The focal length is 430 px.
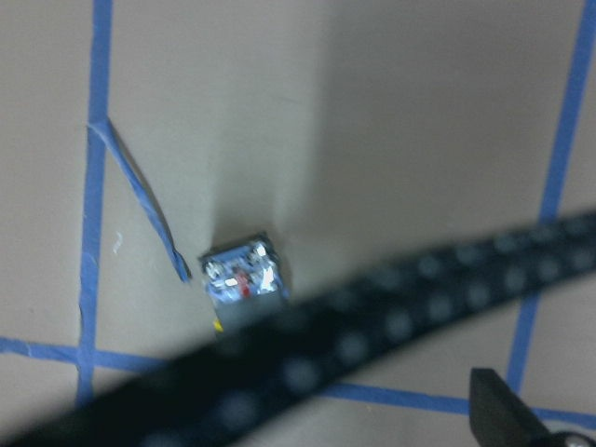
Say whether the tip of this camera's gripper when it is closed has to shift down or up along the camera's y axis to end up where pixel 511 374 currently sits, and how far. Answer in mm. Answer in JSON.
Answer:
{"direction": "down", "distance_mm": 28}

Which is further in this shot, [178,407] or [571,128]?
[571,128]

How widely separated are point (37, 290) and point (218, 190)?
115 mm

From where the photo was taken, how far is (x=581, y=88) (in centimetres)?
22.0

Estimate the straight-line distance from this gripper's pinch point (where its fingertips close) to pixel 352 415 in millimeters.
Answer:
107

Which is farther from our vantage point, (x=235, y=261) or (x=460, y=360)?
(x=460, y=360)

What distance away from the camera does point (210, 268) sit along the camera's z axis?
0.670ft

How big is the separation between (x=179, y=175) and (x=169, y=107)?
0.04 metres

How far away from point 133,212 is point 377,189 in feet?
0.43

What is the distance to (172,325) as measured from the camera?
241 millimetres

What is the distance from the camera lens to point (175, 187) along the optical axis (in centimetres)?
22.8

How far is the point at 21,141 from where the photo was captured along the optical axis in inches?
8.80

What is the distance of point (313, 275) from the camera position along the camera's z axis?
0.24 meters

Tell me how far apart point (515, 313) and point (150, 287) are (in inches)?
8.00

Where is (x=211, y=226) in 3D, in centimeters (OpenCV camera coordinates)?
(-4.8, 0.1, 23.2)

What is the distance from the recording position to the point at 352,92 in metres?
0.22

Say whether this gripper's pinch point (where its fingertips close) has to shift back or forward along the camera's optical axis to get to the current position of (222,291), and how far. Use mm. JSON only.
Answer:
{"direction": "forward", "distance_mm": 45}

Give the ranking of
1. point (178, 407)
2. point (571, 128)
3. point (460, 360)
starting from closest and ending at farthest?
point (178, 407) → point (571, 128) → point (460, 360)

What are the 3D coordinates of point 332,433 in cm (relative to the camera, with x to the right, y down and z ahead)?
(1.9, 12.2, 25.3)

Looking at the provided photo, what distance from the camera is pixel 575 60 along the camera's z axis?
21.8cm

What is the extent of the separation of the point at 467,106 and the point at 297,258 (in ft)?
0.39

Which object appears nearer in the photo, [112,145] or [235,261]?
[235,261]

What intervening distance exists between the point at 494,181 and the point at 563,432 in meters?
0.15

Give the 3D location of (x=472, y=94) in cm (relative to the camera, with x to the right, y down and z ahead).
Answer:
(8.8, -6.7, 22.1)

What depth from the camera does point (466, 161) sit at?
0.23 metres

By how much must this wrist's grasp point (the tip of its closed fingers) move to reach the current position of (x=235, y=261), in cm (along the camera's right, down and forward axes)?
(-4.3, -4.1, 4.3)

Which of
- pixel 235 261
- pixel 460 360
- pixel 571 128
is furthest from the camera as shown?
pixel 460 360
